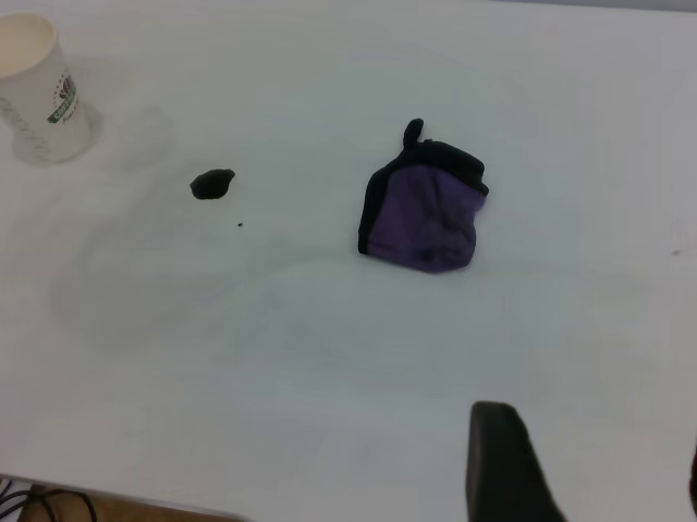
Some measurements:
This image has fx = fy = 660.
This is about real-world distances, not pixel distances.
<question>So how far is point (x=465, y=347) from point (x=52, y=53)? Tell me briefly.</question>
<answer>About 418 mm, straight-line.</answer>
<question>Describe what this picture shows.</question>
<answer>A white tabletop with a folded cloth, a paper cup near the corner and a small dark lump on it, with dark gripper parts at the lower right.</answer>
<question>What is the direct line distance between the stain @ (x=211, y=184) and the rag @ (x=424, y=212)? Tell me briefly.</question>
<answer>About 201 mm.</answer>
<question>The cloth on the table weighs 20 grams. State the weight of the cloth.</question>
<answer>20 grams</answer>
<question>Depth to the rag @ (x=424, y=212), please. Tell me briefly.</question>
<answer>About 563 mm.</answer>
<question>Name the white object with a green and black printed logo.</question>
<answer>A paper cup</answer>
